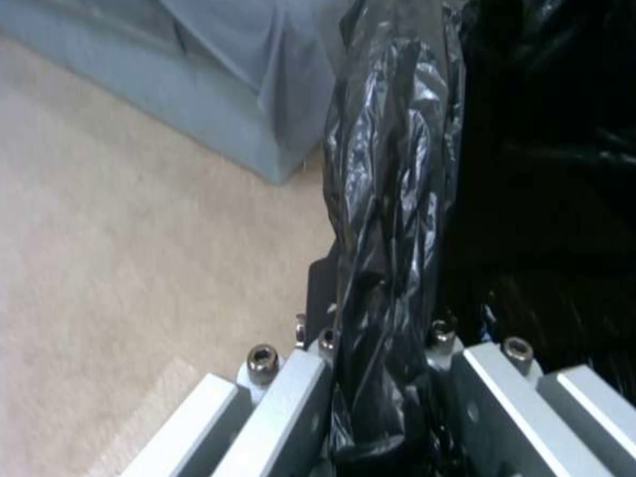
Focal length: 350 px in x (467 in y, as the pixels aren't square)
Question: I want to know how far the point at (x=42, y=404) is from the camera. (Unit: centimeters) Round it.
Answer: roughly 50 centimeters

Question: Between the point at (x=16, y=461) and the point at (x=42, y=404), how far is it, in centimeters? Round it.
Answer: roughly 6 centimeters

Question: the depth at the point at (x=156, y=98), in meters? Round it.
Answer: roughly 0.85 meters

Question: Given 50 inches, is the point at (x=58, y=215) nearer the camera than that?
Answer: yes

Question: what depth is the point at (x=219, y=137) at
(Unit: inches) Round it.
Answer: roughly 31 inches

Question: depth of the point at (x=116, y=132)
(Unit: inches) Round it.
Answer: roughly 34 inches

